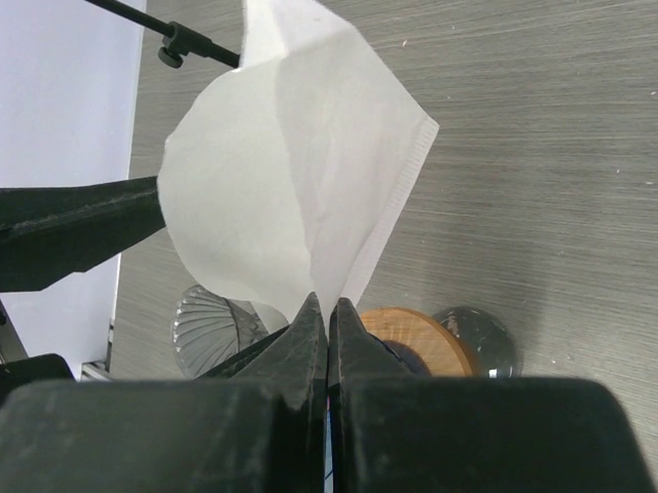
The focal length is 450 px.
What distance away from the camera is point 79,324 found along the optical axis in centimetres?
76.8

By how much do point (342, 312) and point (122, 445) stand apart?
0.304 feet

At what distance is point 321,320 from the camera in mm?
116

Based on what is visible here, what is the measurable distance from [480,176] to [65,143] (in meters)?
0.630

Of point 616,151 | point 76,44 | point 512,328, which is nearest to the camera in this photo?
point 616,151

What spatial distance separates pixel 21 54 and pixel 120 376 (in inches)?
19.57

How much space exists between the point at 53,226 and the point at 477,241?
0.332 metres

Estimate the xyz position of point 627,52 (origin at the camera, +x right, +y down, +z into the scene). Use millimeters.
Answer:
(220, -143, 321)

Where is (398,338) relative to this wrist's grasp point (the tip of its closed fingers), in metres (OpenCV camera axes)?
(0.042, 0.036, 0.120)

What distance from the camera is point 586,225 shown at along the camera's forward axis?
334 mm

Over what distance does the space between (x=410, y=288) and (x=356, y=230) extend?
28.4 cm

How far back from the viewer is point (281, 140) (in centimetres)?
12.3

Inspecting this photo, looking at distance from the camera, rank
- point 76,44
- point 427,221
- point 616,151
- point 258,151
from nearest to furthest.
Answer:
1. point 258,151
2. point 616,151
3. point 427,221
4. point 76,44

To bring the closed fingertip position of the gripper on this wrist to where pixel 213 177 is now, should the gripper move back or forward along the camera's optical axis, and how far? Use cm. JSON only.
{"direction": "back", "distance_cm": 1.9}

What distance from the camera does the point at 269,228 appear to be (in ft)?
0.431

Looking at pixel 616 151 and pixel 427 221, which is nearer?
pixel 616 151

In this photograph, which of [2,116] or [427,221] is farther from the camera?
[2,116]

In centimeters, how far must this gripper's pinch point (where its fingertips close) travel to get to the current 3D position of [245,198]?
4.6

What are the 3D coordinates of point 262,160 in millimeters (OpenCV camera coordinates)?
(-19, -24, 126)

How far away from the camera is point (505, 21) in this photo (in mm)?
373

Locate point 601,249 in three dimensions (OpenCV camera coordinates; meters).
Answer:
(0.205, 0.002, 0.327)

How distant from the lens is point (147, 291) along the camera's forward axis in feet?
2.228

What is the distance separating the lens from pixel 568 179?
34.3cm

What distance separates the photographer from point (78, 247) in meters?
0.137

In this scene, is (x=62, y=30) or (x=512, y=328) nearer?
(x=512, y=328)

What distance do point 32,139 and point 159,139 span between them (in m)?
0.184

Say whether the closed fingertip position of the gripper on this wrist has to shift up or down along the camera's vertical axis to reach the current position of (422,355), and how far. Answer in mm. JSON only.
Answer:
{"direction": "down", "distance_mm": 44}
